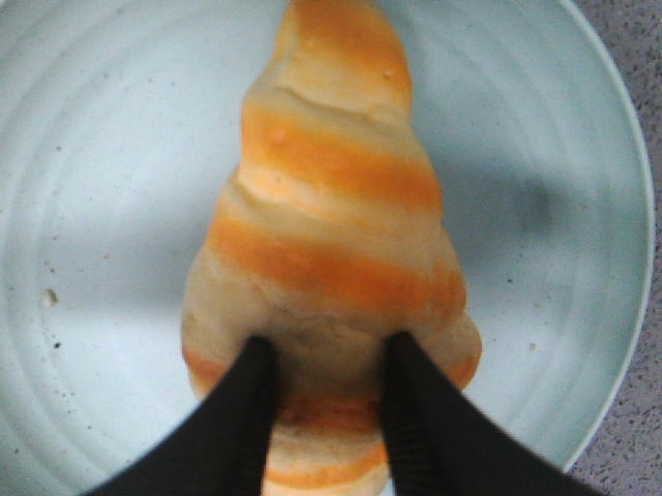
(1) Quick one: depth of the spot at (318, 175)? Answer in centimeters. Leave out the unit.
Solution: 11
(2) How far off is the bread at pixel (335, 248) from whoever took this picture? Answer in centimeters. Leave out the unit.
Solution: 11
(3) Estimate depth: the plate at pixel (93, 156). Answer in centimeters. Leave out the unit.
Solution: 13
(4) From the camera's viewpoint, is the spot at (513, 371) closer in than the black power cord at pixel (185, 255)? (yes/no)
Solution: no black power cord in view
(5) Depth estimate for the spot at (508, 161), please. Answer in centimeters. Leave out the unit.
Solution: 16
